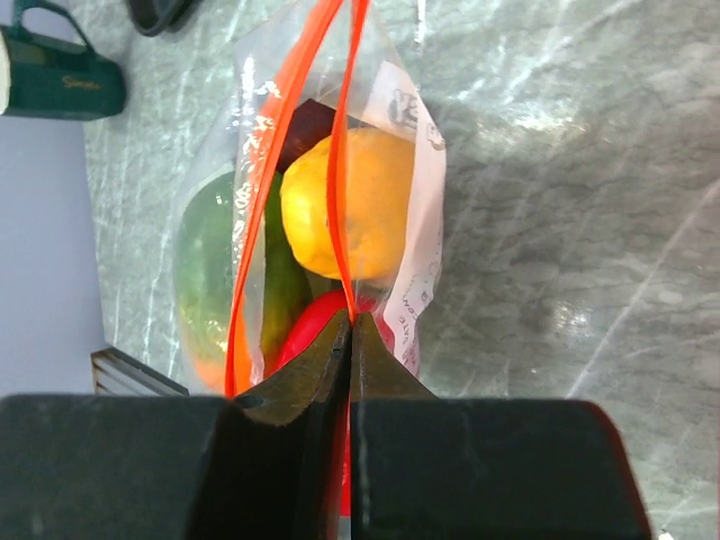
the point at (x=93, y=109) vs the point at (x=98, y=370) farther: the point at (x=98, y=370)
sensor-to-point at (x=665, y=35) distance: 0.202 m
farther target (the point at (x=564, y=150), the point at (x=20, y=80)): the point at (x=20, y=80)
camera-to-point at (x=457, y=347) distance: 0.293 m
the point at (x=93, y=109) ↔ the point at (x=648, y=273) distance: 0.533 m
